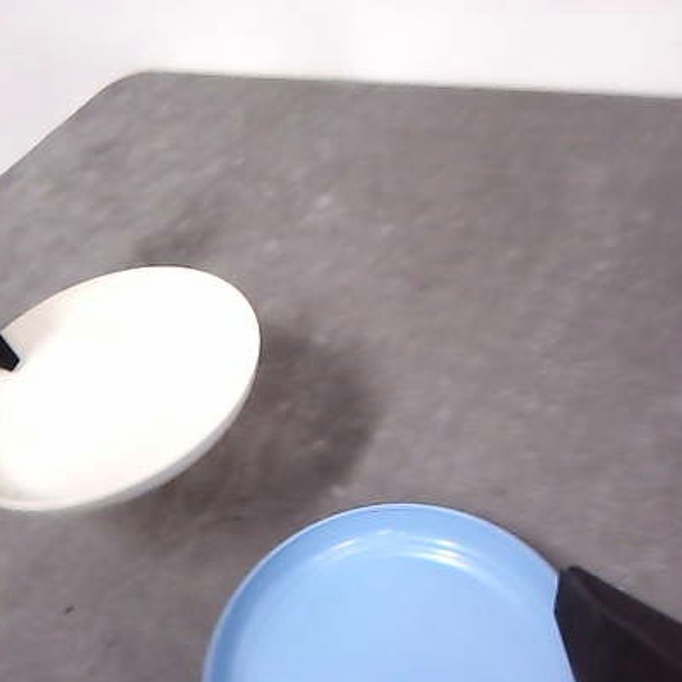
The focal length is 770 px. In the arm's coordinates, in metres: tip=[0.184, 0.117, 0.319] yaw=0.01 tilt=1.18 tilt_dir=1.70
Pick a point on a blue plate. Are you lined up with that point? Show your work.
Blue plate: at (403, 667)
Going straight down, the gripper lands: below the picture
Gap right in the picture ≈ -0.013 m
Gap up in the picture ≈ 0.130 m
Picture right, in the arm's axes = (cos(yaw), sin(yaw)) = (cos(0.01), sin(0.01)) = (1.000, 0.010)
Picture up, in the arm's axes = (-sin(yaw), cos(yaw)) = (-0.010, 1.000)
Move = gap right * picture right + gap up * picture up = -0.013 * (1.000, 0.010) + 0.130 * (-0.010, 1.000) = (-0.014, 0.130) m
New position = tip + move = (0.184, 0.117) + (-0.014, 0.130) = (0.170, 0.247) m
Length of the move = sqrt((-0.014)^2 + 0.130^2) = 0.131 m
Lined up (within 0.02 m)? 0.131 >= 0.02, so no
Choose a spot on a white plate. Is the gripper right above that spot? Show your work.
White plate: at (100, 386)
Going straight down, the gripper lands: below the picture
Gap right in the picture ≈ -0.162 m
Gap up in the picture ≈ 0.280 m
Picture right, in the arm's axes = (cos(yaw), sin(yaw)) = (cos(0.01), sin(0.01)) = (1.000, 0.010)
Picture up, in the arm's axes = (-sin(yaw), cos(yaw)) = (-0.010, 1.000)
Move = gap right * picture right + gap up * picture up = -0.162 * (1.000, 0.010) + 0.280 * (-0.010, 1.000) = (-0.165, 0.278) m
New position = tip + move = (0.184, 0.117) + (-0.165, 0.278) = (0.019, 0.395) m
Length of the move = sqrt((-0.165)^2 + 0.278^2) = 0.323 m
Lined up (within 0.02 m)? 0.323 >= 0.02, so no
